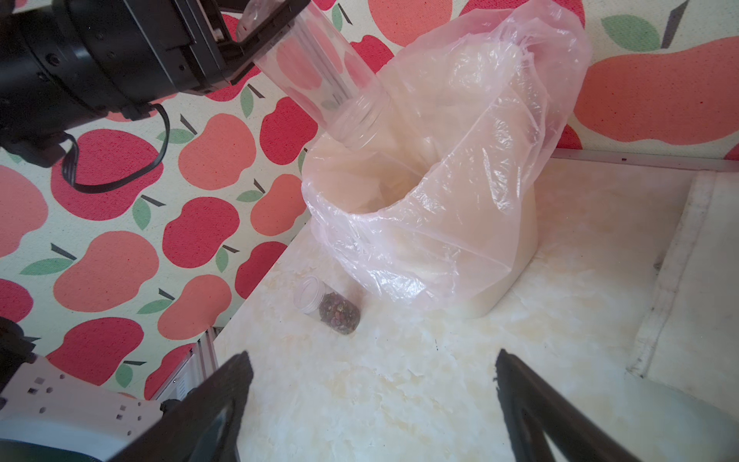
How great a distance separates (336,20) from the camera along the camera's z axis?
1.937 feet

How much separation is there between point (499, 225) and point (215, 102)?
0.683 meters

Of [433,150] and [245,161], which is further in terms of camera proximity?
[245,161]

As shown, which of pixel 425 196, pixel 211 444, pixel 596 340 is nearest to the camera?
pixel 211 444

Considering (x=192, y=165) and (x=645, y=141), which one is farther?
(x=192, y=165)

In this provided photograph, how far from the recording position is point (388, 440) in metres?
0.345

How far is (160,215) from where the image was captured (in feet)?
1.974

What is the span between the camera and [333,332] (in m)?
0.494

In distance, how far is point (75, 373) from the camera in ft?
1.933

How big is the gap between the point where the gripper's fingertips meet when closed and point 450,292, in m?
0.115

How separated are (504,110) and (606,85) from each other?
31.0cm

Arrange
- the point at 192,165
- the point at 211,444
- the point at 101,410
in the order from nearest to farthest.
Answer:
the point at 211,444 < the point at 101,410 < the point at 192,165

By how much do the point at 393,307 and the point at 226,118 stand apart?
1.887ft

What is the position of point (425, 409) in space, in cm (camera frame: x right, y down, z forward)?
(7.1, 23.0, 34.2)

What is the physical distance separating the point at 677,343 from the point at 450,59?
12.53 inches

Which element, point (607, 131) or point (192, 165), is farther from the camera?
point (192, 165)

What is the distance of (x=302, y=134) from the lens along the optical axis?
0.758m

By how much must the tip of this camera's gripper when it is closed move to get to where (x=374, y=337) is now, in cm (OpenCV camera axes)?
(0.5, 13.2, 34.6)

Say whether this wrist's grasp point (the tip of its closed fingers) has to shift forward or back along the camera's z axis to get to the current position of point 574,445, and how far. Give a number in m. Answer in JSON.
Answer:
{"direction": "back", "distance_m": 0.034}

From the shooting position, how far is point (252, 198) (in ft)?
2.358

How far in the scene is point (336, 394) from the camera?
420 millimetres

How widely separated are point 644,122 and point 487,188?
372 mm

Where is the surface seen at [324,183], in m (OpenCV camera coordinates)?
(-0.047, -0.038, 0.263)

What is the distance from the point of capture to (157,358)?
0.682 metres

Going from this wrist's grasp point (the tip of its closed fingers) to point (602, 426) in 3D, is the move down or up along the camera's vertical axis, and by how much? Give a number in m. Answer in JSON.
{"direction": "down", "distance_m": 0.136}

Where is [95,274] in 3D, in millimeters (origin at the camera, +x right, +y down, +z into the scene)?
(-601, 105, 562)

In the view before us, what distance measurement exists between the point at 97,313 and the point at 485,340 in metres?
0.810
